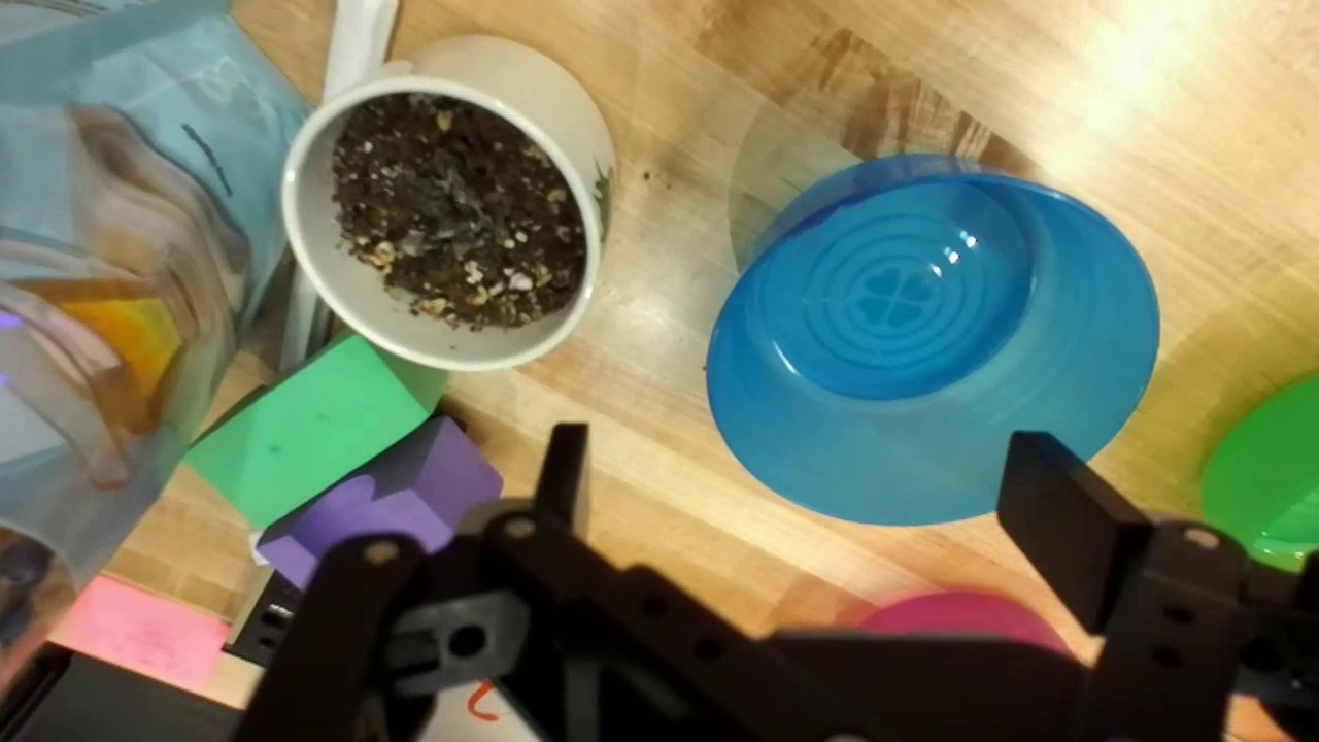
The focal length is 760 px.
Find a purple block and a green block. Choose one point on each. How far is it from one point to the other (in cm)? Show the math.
Purple block: at (386, 496), depth ≈ 25.2 cm
Green block: at (314, 428), depth ≈ 24.6 cm
Offset in the image plane ≈ 3.1 cm
Depth offset = 25.2 - 24.6 = 0.6 cm
Total distance = √(offset in the image plane² + depth offset²) = √(3.1² + 0.6²) = 3.2 cm
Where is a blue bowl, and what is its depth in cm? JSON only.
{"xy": [927, 443], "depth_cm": 27.3}
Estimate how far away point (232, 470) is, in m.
0.248
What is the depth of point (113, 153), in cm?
17.0
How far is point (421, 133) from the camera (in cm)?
20.0
